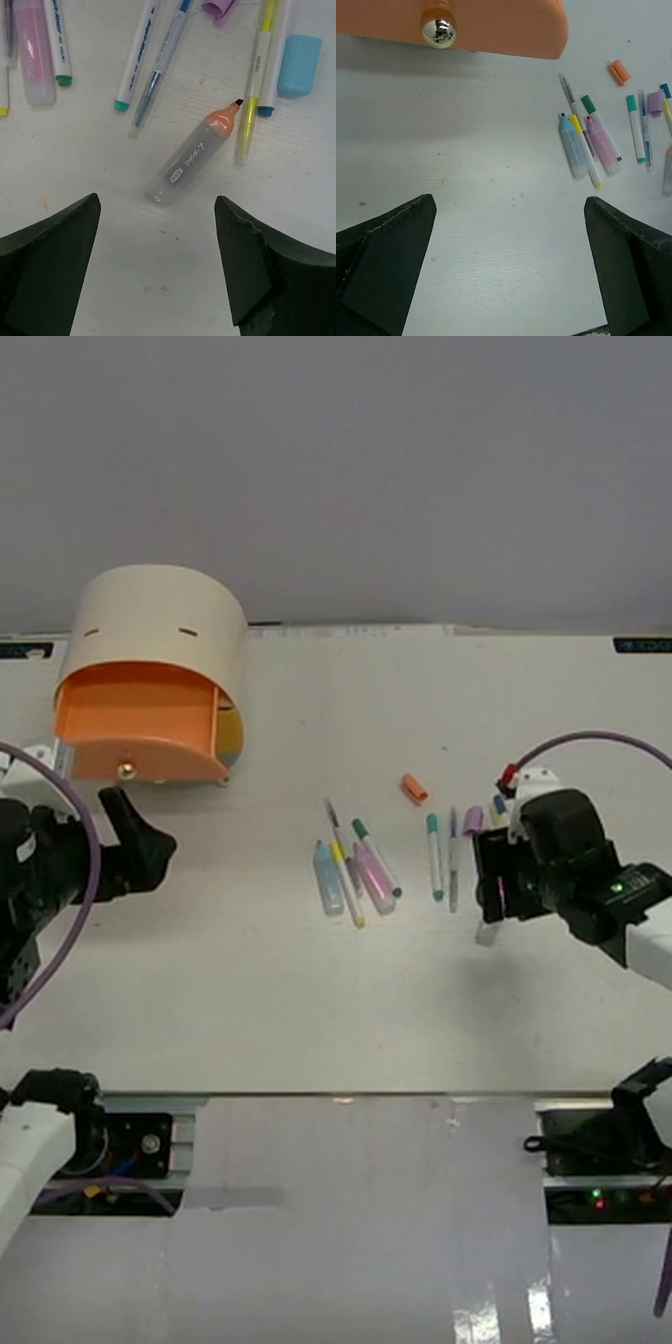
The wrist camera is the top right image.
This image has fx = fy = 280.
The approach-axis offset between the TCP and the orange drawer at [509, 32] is 11.8 centimetres.
